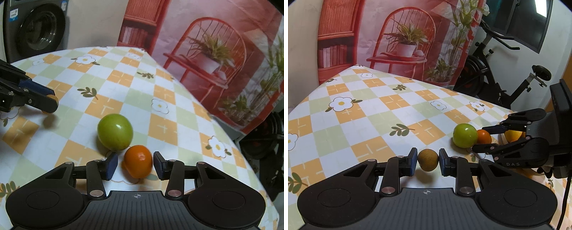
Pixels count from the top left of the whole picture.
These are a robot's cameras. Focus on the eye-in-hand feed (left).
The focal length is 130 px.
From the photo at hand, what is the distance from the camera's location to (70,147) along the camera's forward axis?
0.159 metres

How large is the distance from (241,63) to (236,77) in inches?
3.87

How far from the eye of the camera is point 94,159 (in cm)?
16.0

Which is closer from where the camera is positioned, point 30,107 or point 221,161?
point 30,107

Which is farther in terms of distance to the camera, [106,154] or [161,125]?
[161,125]

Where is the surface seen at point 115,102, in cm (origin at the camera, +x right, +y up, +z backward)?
(-3.7, 3.9, -23.7)

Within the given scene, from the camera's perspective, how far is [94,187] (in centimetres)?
6.1

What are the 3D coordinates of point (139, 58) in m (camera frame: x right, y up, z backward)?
(0.013, 0.221, -0.409)

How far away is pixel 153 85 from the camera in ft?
1.023

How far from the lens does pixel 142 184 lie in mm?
157

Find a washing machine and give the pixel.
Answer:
(35,26)

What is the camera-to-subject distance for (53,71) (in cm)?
24.8

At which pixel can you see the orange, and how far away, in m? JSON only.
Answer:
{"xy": [138, 161], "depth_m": 0.143}

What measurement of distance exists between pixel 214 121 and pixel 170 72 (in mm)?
517

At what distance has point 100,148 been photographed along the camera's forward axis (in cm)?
17.2

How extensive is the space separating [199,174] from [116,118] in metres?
0.113

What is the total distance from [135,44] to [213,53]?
0.440 meters

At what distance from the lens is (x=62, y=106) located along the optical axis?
0.198 metres

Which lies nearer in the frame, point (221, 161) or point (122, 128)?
point (122, 128)
